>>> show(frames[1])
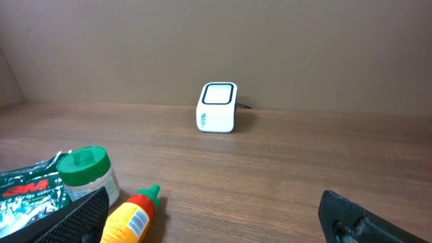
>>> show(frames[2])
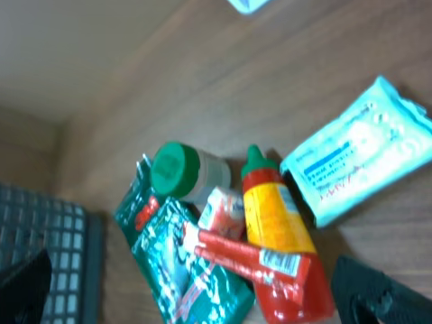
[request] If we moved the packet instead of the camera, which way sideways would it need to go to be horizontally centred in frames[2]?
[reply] left
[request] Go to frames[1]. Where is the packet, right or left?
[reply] left
